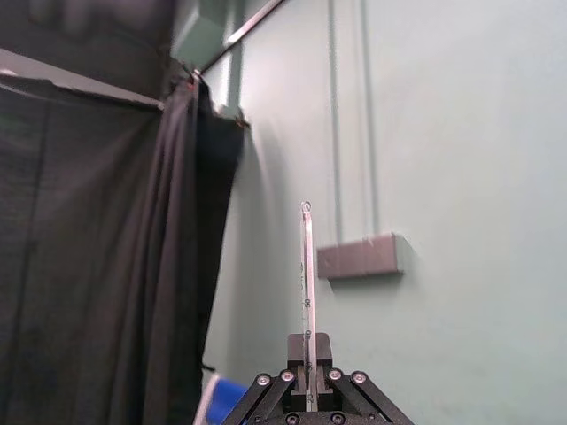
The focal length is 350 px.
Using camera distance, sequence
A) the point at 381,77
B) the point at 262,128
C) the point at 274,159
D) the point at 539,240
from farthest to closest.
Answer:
the point at 262,128, the point at 274,159, the point at 381,77, the point at 539,240

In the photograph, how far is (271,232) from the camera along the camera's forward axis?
126.9cm

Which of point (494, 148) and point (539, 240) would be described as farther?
point (494, 148)

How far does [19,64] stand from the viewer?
2427mm

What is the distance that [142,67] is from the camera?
2.856 metres

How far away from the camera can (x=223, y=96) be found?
1.715 meters

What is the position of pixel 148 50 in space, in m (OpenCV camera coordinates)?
(-1.163, -1.413, 2.906)

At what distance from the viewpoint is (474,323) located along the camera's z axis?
0.664 meters

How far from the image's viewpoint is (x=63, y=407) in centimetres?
107.8

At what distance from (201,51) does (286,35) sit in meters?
0.822

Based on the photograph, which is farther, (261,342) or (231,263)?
(231,263)

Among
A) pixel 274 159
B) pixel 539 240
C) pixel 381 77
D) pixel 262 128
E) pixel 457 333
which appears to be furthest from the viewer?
pixel 262 128

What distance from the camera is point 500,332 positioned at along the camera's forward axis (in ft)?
2.052

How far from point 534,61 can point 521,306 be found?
46.0cm

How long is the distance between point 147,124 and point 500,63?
1.216 m

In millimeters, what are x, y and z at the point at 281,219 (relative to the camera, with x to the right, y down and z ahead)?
(-20, 4, 1237)

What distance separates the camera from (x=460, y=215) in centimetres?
72.3

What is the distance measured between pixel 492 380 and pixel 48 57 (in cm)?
319.3

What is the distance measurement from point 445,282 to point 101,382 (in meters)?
1.092

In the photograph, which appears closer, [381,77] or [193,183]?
[381,77]

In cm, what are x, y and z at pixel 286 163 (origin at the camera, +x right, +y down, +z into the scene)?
(-0.1, -19.9, 127.0)

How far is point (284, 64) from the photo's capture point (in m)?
1.404

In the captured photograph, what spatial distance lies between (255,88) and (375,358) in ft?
4.047
